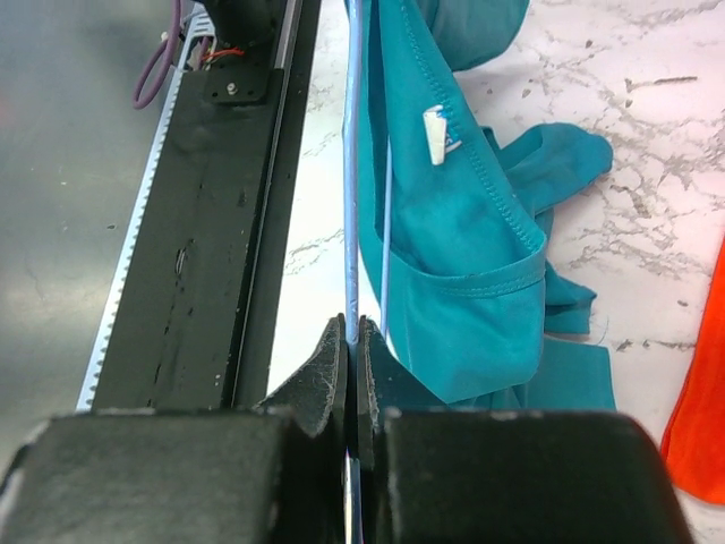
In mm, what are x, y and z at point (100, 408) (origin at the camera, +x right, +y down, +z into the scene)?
(-216, 112, 364)

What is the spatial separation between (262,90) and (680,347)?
0.438 metres

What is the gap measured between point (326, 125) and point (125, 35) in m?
0.307

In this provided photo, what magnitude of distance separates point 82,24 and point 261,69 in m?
0.282

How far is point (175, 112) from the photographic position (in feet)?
1.557

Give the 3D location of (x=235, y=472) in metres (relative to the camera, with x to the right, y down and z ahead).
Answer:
(-0.009, 0.014, 0.032)

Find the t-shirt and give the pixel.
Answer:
[476,249]

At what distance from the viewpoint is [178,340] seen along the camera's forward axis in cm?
37.7

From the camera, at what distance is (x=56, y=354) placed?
0.391 metres

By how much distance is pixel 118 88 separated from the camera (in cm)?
50.5

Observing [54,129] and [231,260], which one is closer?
[231,260]

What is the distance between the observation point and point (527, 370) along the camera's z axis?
0.242 meters

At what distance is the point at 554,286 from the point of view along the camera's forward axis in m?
0.326

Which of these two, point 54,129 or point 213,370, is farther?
point 54,129

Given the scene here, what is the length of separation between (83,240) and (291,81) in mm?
268

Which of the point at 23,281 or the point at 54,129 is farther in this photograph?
the point at 54,129

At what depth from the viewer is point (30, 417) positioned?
37.3cm

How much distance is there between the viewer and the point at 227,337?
375mm
